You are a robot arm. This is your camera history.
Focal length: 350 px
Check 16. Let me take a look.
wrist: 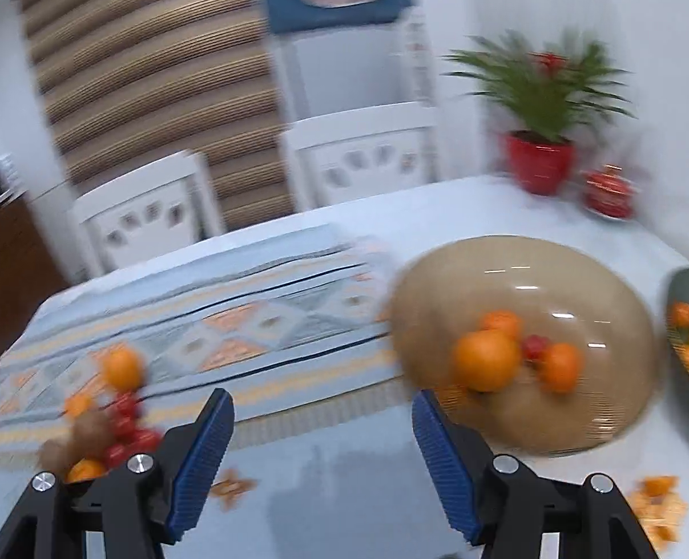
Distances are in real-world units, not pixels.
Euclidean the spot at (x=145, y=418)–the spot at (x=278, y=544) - 20.7cm
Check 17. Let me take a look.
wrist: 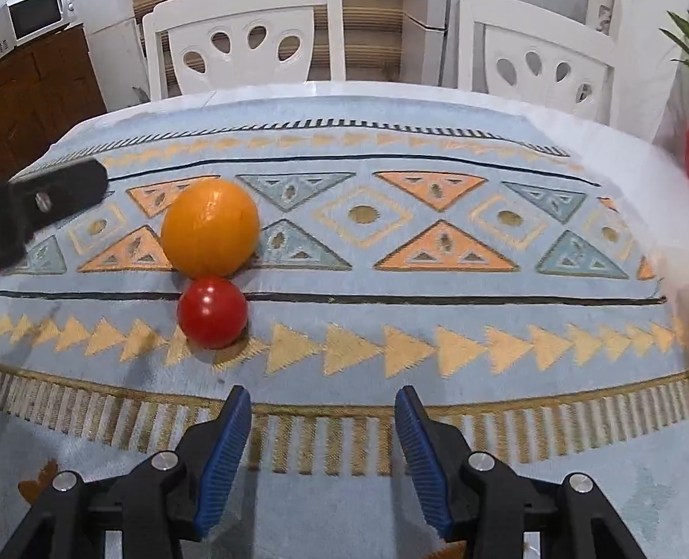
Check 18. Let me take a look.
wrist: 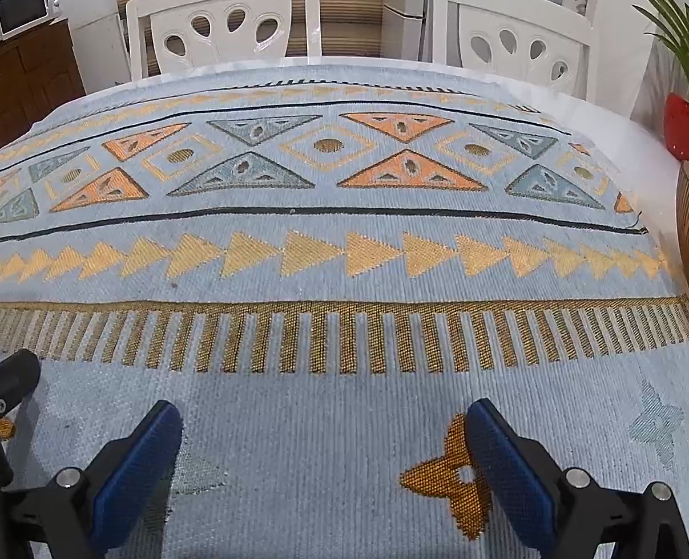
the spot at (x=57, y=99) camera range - 105.1cm
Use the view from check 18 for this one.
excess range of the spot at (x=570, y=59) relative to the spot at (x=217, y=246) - 33.5cm
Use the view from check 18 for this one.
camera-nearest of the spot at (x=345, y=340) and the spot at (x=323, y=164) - The spot at (x=345, y=340)
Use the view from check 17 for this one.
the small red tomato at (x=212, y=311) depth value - 14.5cm
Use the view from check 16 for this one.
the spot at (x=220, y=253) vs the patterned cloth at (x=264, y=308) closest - The patterned cloth at (x=264, y=308)
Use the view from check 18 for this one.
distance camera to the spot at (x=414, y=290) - 14.4cm
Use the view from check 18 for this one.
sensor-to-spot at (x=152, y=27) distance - 46.7cm
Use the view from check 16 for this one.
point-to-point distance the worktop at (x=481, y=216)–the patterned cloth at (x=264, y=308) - 40.0cm
